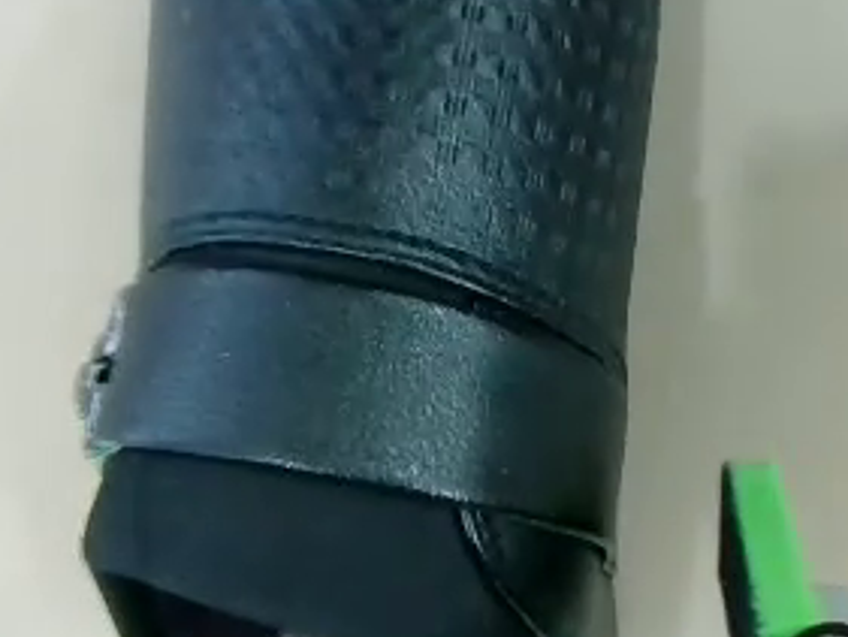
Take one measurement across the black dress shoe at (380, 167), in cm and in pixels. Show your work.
True size ≈ 6.7 cm
Opposite edges: (147, 151), (641, 186)
Apparent size = √((641 - 147)² + (186 - 151)²) = 495 px
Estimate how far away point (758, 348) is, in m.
0.202
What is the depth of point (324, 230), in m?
0.124
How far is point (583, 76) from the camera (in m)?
0.139
